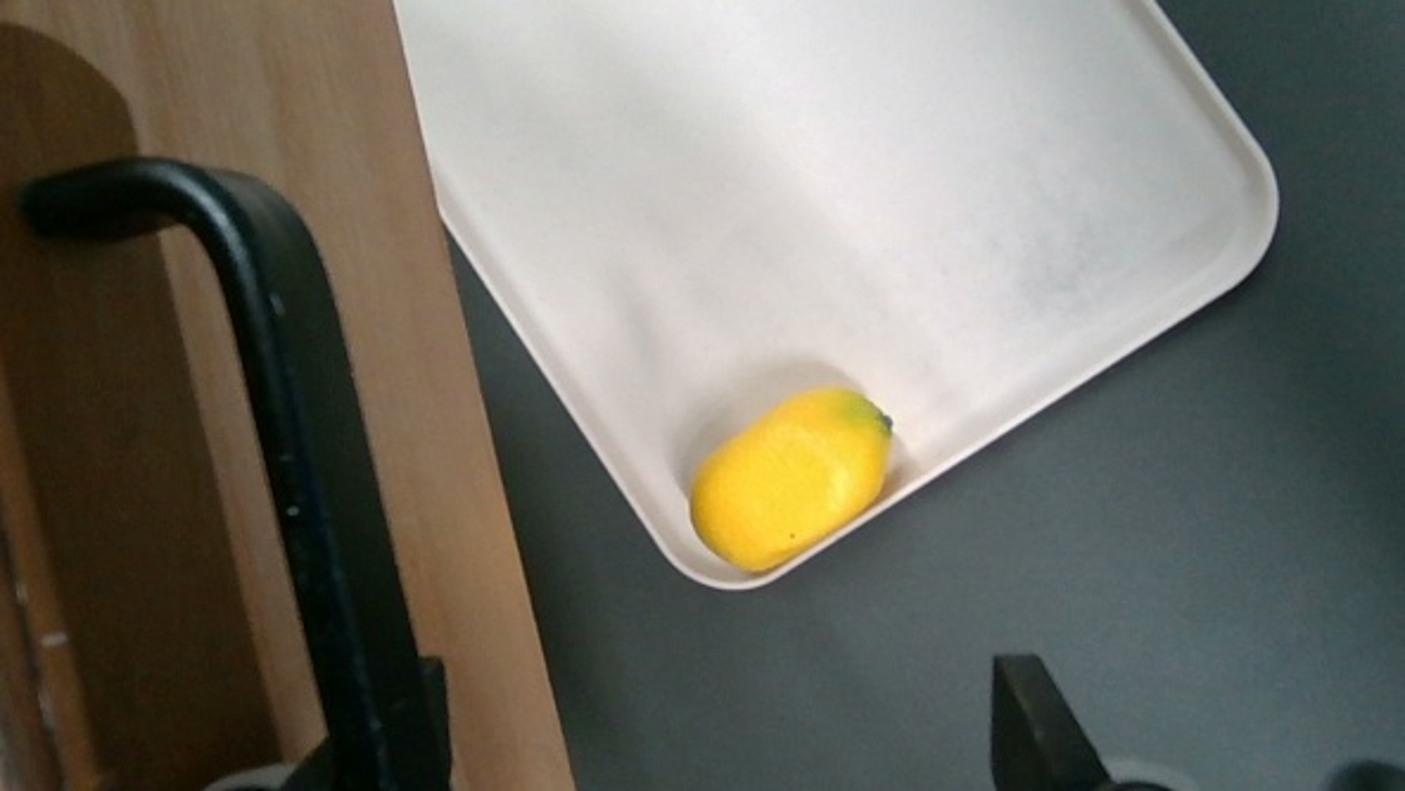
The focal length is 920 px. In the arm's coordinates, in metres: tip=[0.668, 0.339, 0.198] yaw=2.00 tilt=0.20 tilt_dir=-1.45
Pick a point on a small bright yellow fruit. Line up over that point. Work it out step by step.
Small bright yellow fruit: pixel (798, 473)
Spot straight below the gripper: (839, 476)
Gap right in the picture ≈ -0.014 m
Gap up in the picture ≈ 0.001 m
Picture right, in the arm's axes = (cos(yaw), sin(yaw)) = (cos(2.00), sin(2.00)) = (-0.416, 0.909)
Picture up, in the arm's axes = (-sin(yaw), cos(yaw)) = (-0.909, -0.416)
Move = gap right × picture right + gap up × picture up = -0.014 × (-0.416, 0.909) + 0.001 × (-0.909, -0.416) = (0.005, -0.013) m
Goal = tip + move = (0.668, 0.339) + (0.005, -0.013) = (0.673, 0.326) m
Distance to move = √(0.005² + (-0.013)²) = 0.014 m
Lined up to begin with (within 0.02 m)? 0.014 < 0.02, so yes
